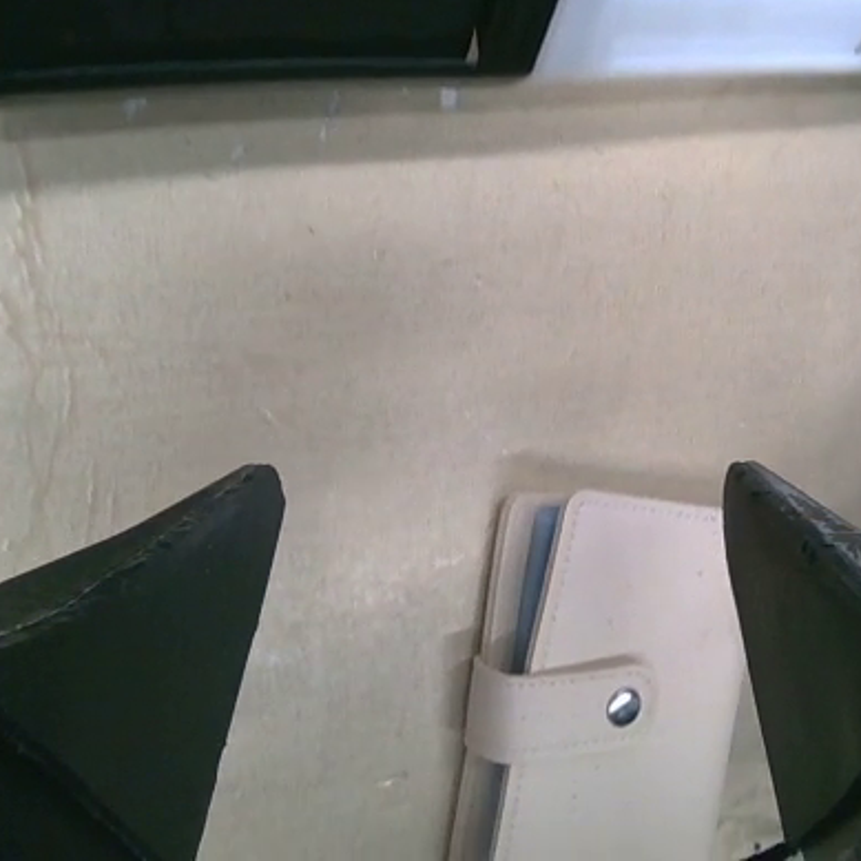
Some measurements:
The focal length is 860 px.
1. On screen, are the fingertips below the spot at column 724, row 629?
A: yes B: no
B
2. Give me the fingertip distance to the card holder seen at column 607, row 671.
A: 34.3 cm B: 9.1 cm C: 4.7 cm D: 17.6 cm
B
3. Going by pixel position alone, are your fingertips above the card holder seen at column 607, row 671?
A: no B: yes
B
